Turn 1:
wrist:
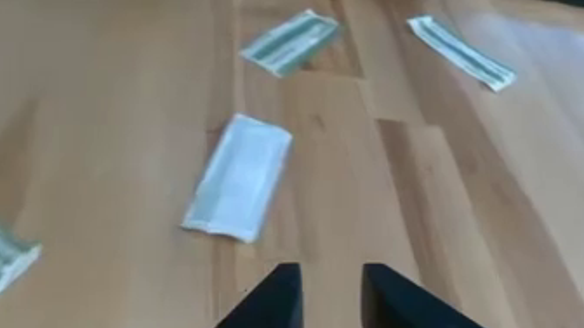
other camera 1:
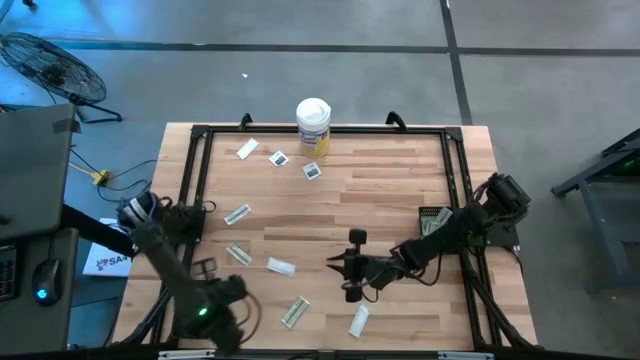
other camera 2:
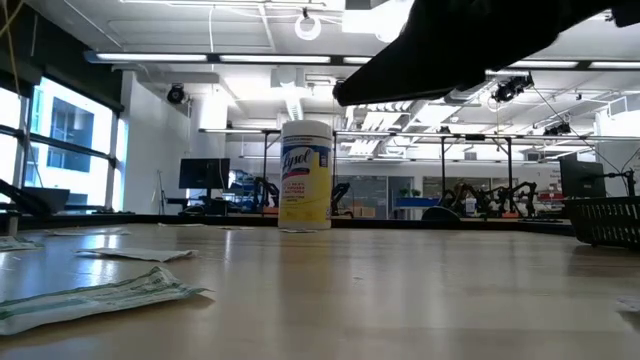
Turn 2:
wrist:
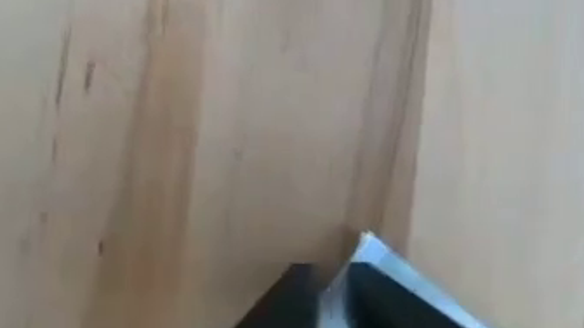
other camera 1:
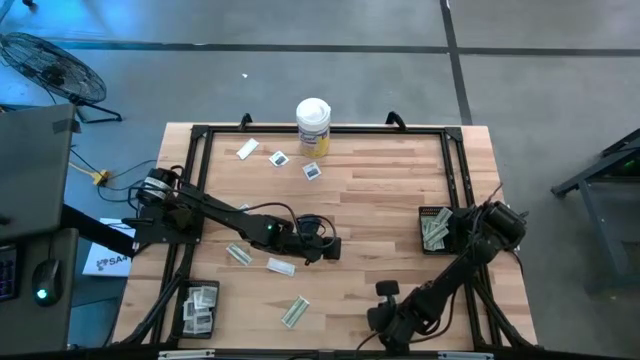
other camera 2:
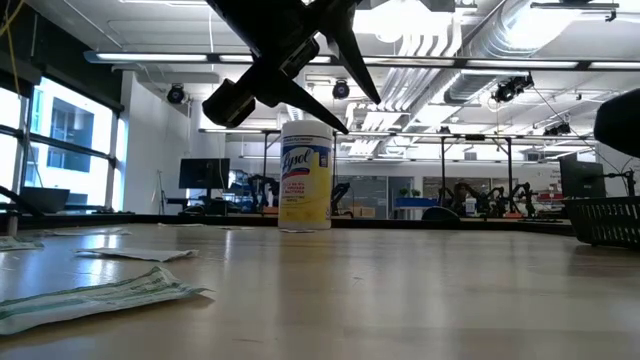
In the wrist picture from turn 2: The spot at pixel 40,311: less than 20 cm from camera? yes
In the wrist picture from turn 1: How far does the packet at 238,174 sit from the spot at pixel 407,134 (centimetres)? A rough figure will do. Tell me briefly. As the crow flies, the spot at pixel 407,134 to the packet at 238,174 is 12 cm.
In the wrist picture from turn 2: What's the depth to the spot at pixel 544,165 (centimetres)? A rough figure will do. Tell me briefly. In camera coordinates, the spot at pixel 544,165 has a depth of 10 cm.
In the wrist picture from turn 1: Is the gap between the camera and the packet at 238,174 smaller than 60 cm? yes
